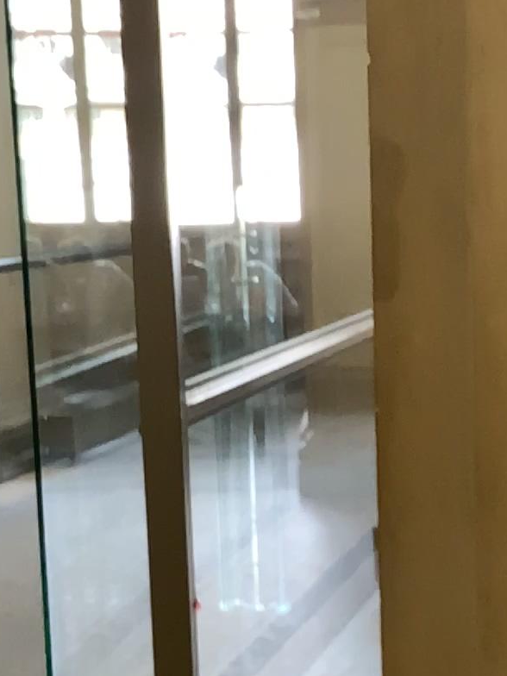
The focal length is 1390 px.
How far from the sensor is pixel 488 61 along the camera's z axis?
216 centimetres

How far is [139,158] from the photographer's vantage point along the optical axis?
2.52m

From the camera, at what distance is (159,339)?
100 inches

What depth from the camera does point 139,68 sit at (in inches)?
96.3

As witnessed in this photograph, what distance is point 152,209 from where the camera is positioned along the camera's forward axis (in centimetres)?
253

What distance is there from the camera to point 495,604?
229 cm

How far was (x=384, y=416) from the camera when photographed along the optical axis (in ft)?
8.27

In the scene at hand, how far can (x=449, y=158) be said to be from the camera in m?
2.38

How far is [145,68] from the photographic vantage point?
8.10 feet
